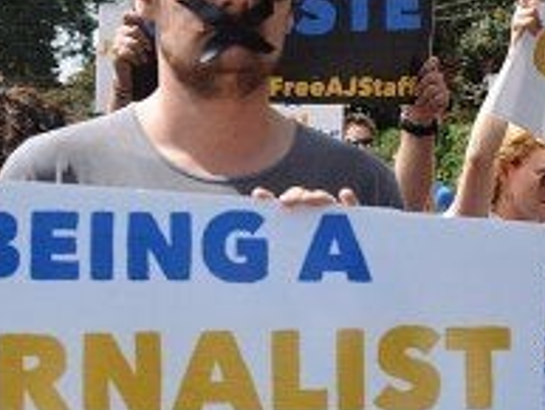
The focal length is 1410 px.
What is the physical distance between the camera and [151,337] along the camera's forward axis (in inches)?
76.0

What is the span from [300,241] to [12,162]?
0.48 metres

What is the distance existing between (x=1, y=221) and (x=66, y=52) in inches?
2422

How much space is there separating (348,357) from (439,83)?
5.39ft

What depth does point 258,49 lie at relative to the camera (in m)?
1.99

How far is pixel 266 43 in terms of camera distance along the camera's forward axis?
2.00m

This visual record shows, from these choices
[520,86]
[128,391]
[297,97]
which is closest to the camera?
[128,391]

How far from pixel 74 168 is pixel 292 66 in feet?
6.41

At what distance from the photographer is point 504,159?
399cm

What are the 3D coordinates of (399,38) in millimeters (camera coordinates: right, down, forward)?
(351, -462, 3943)

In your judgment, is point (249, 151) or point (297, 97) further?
point (297, 97)

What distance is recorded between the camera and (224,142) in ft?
6.69

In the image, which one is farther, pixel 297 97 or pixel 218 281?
pixel 297 97

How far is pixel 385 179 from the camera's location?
2.19 meters

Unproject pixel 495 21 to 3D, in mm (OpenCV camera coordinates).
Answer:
(4039, -3332, 25891)

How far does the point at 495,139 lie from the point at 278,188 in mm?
1215

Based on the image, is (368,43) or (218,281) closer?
(218,281)

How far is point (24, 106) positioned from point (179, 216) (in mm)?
3105

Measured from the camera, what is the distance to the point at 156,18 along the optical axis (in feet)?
6.86

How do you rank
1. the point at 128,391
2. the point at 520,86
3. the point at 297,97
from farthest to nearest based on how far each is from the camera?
the point at 297,97, the point at 520,86, the point at 128,391

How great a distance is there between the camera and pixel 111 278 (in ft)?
6.33

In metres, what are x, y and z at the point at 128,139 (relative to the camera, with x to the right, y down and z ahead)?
(-0.21, -0.10, 2.07)

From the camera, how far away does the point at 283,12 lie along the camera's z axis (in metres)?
2.04
